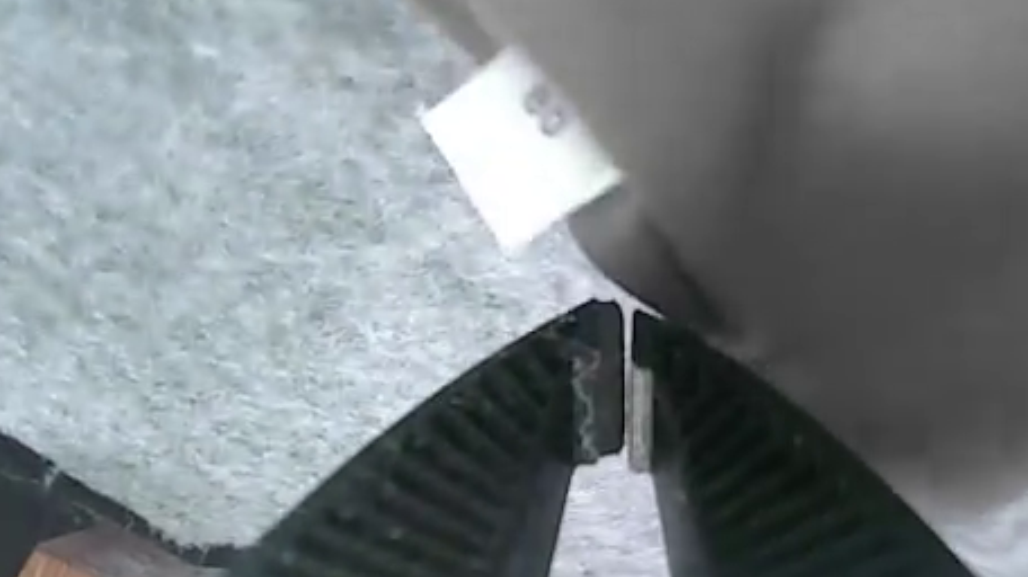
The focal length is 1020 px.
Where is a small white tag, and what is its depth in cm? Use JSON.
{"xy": [528, 163], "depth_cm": 14.6}
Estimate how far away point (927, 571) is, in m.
0.087
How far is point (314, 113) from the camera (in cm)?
15.0
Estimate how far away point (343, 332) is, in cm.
18.5
